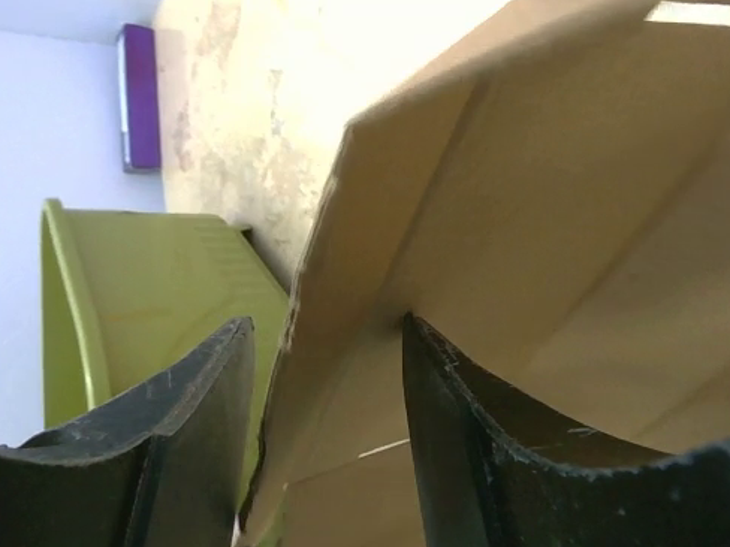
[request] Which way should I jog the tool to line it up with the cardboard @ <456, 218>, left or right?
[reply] right
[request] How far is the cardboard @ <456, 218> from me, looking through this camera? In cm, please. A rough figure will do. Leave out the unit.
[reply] 13
